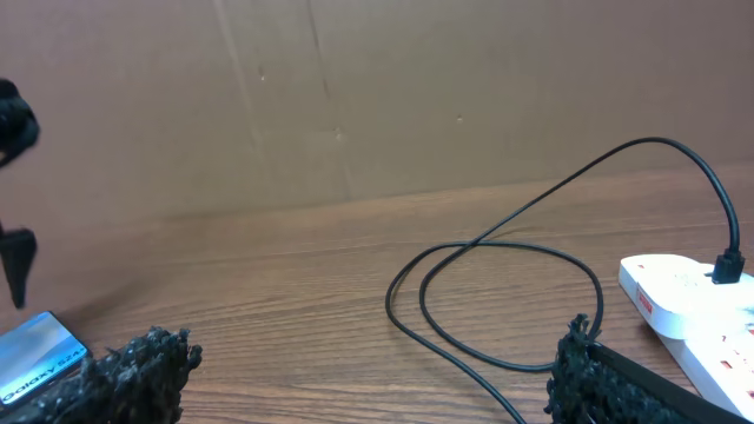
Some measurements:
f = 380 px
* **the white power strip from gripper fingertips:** 11 inches
